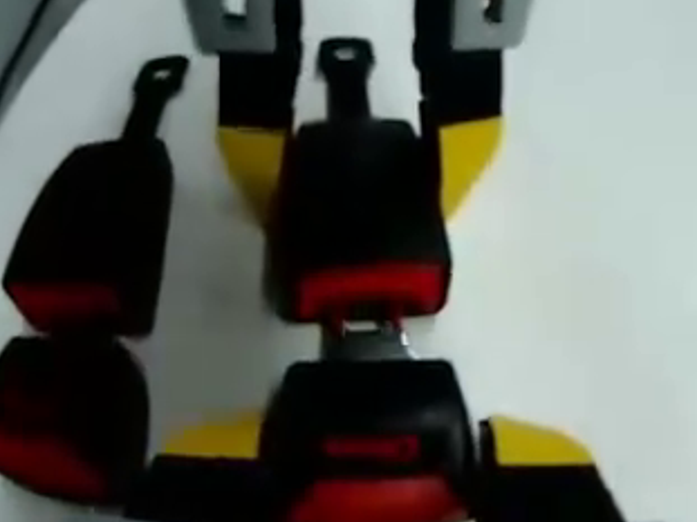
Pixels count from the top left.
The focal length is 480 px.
Query: If you stretched a string from the point at column 36, row 148 straight to the point at column 305, row 110, how long would it be, in mm? Just the number.
Result: 139
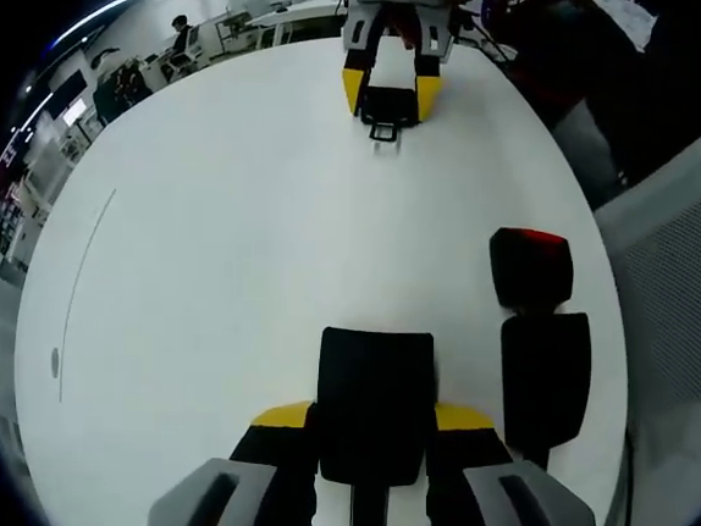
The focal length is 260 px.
Query: If you stretched a string from the point at column 461, row 385 straight to the point at column 214, row 358, how long would it be, in mm? Just the number.
Result: 150
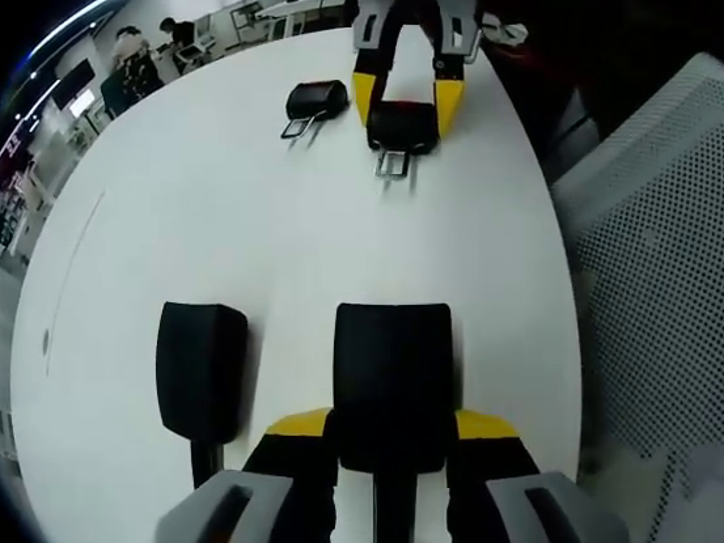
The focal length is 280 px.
Query: If you stretched a string from the point at column 257, row 281 straight to the point at column 474, row 71, how long would it be, in mm? Just the number.
Result: 329
